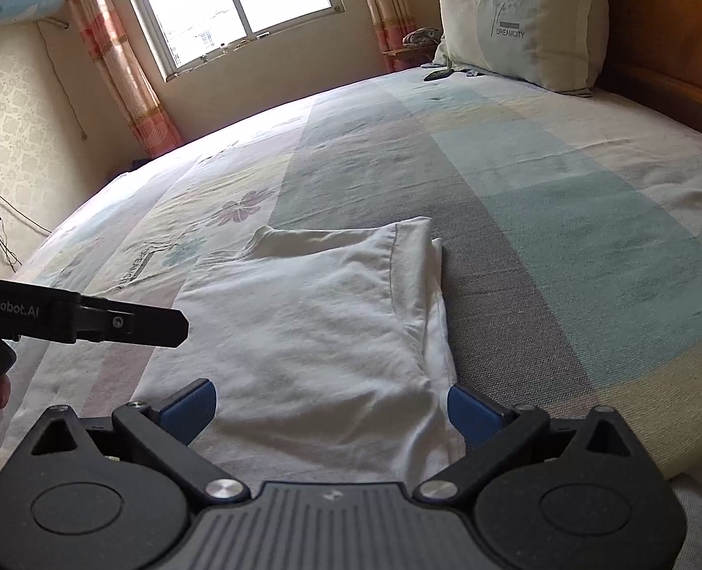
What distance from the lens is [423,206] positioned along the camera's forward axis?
1.205ft

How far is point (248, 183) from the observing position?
1.998 feet

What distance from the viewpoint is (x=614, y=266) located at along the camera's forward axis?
0.737 feet

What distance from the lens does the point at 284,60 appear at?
2.168 metres

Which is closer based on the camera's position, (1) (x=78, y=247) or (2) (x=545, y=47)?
(2) (x=545, y=47)

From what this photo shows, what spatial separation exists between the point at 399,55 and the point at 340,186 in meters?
1.646

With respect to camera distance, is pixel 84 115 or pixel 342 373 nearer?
pixel 342 373

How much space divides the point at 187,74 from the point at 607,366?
2910 mm

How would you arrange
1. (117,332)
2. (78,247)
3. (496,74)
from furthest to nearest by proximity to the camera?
(496,74), (78,247), (117,332)

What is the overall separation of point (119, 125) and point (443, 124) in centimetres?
274.9

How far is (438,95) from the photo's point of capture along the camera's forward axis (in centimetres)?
76.3

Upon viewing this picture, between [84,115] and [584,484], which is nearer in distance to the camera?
[584,484]

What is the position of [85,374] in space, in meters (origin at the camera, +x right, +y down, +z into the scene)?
(-0.277, 0.095, 0.298)

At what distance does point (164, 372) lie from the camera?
264 millimetres

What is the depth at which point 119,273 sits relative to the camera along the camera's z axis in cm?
49.3

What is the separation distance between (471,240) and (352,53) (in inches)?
94.87

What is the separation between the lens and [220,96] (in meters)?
2.293

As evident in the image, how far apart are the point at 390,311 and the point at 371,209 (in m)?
0.186

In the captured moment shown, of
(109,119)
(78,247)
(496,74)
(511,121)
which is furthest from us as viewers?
(109,119)

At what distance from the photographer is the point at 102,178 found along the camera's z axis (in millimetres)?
2273

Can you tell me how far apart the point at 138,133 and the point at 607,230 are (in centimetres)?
292.1

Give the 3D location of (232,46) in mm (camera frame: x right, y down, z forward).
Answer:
(-843, -1758, 2141)

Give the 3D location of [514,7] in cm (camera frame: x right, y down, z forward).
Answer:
(38.4, -63.3, 58.2)
